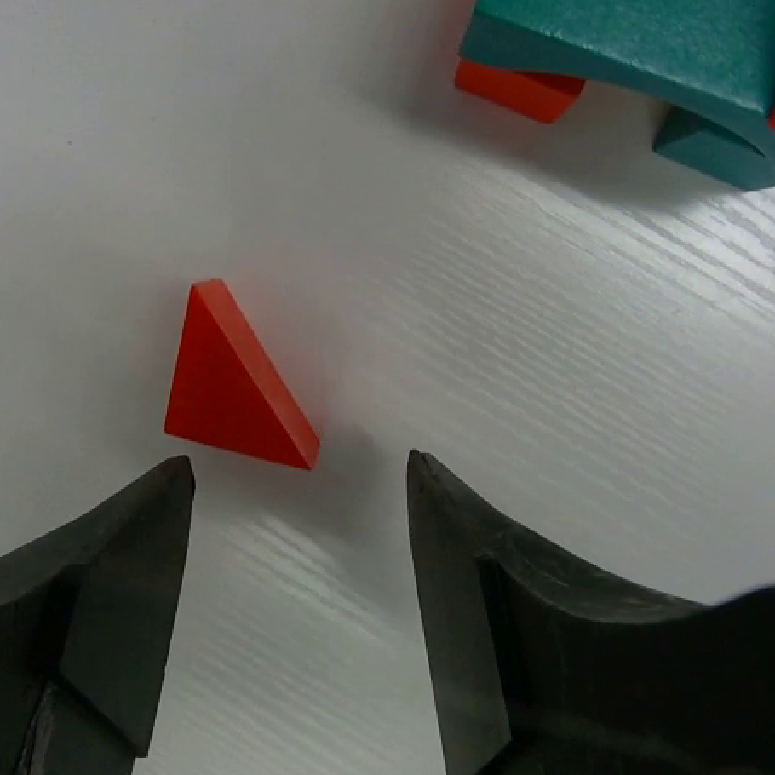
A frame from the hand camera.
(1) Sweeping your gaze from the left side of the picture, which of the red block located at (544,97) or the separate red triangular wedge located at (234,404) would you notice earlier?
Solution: the separate red triangular wedge
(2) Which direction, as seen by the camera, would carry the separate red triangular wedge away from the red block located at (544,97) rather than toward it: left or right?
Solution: left
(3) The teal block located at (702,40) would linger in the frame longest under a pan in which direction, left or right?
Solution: right
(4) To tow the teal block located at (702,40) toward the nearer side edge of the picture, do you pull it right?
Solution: yes
